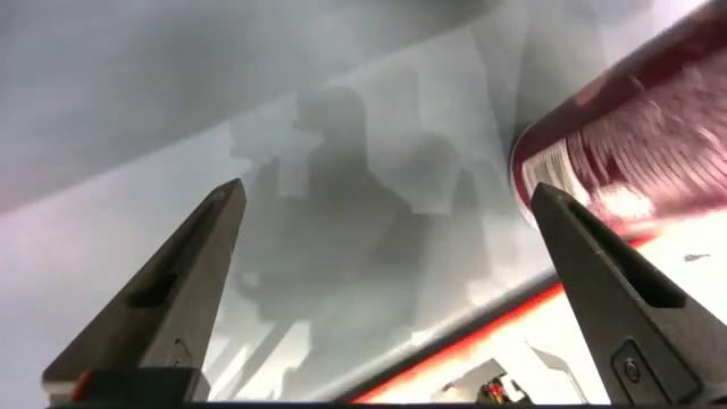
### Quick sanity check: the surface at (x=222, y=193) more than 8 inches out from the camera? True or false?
false

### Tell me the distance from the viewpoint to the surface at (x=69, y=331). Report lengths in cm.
16

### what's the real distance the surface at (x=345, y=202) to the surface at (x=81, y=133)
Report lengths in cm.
13

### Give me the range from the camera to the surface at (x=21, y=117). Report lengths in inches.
7

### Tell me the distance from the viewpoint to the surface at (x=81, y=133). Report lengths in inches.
7

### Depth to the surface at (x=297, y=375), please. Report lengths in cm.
16

